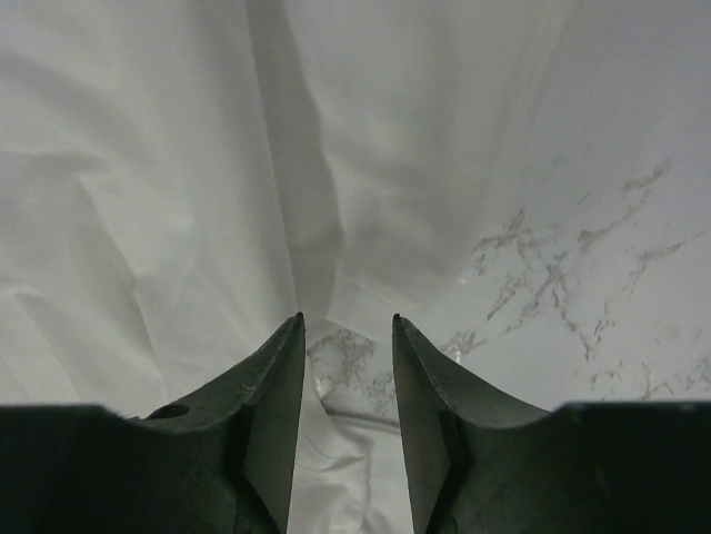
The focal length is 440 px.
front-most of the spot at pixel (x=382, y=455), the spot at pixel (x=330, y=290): the spot at pixel (x=330, y=290)
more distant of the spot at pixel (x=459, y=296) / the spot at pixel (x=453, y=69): the spot at pixel (x=459, y=296)
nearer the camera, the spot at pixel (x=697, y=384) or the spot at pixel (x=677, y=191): the spot at pixel (x=677, y=191)
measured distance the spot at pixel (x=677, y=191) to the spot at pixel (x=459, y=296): 0.09 m
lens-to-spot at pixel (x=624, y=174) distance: 0.16 m
